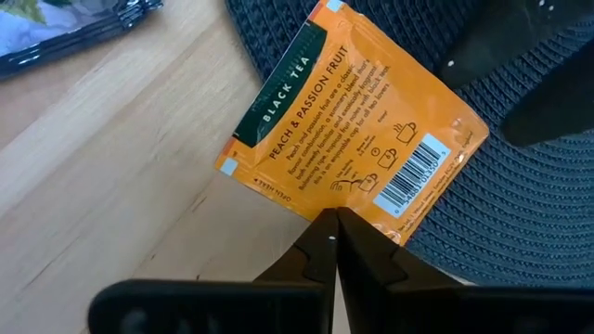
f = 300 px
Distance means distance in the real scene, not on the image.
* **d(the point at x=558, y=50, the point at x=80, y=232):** 0.20 m.
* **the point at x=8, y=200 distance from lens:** 0.08 m.
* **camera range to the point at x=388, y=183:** 0.11 m.
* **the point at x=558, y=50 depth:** 0.14 m.
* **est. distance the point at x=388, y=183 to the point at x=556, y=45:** 0.11 m.
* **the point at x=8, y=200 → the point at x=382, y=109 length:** 0.11 m.
